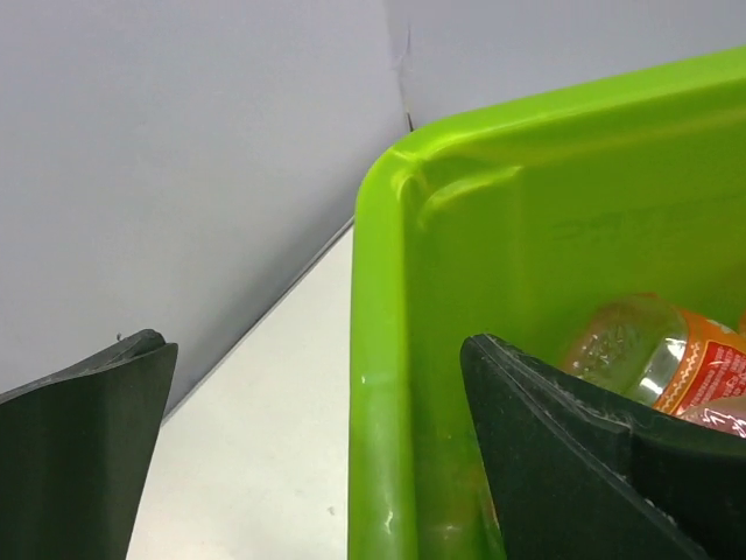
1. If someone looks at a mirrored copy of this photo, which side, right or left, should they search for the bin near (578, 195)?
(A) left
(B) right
(A)
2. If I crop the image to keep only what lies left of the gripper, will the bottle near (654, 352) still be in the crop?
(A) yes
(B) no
(B)
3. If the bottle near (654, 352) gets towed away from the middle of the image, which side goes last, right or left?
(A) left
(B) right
(A)
